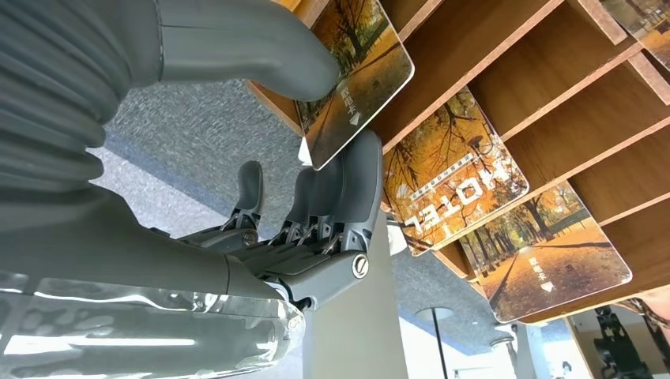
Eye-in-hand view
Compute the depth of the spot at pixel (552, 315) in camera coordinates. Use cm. 14.4 cm
